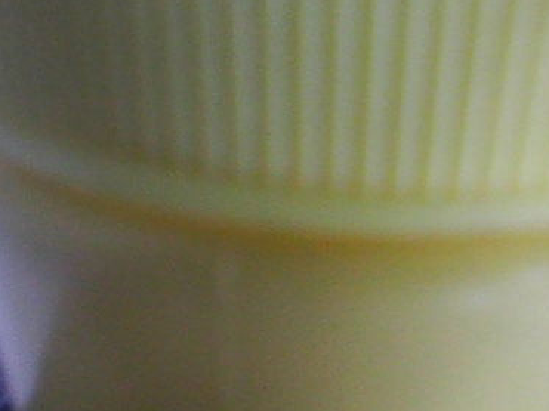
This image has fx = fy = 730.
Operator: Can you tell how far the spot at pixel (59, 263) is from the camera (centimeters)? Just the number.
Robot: 5.8
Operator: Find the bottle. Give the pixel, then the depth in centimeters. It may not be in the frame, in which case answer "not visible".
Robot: (345, 176), 5.5 centimetres
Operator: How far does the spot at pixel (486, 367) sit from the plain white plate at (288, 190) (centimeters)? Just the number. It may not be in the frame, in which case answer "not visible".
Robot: not visible
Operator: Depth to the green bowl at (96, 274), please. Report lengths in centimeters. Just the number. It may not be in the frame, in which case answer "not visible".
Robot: not visible
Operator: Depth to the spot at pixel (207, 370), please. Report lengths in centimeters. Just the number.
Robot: 6.6
